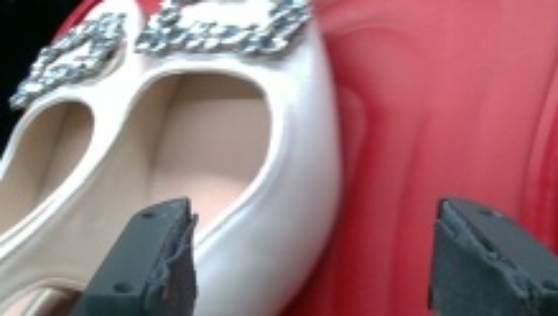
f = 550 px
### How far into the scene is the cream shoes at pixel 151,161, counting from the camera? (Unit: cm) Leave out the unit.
19

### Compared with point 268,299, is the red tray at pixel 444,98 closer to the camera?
No.

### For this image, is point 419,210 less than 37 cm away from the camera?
Yes.

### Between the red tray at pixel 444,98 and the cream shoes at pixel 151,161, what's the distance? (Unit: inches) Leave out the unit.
4

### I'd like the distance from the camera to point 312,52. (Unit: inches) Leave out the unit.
7

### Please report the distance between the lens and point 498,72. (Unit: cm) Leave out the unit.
18

